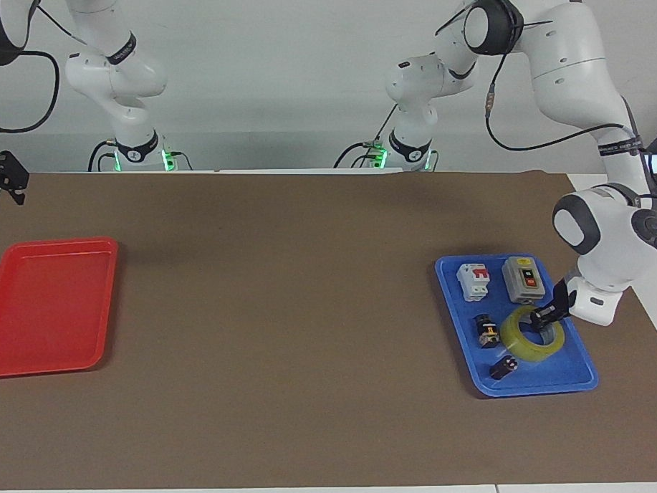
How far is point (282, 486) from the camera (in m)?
0.781
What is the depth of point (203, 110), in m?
1.783
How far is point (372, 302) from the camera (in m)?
1.009
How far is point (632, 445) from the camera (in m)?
0.841
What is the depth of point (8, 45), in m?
0.522
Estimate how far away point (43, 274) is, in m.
1.031
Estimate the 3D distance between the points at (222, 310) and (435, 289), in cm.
49.6
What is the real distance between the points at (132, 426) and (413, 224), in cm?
81.1
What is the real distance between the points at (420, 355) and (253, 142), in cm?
130.6
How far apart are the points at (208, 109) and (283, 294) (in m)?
1.069
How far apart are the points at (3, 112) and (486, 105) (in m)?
1.954
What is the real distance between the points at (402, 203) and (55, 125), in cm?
146.3
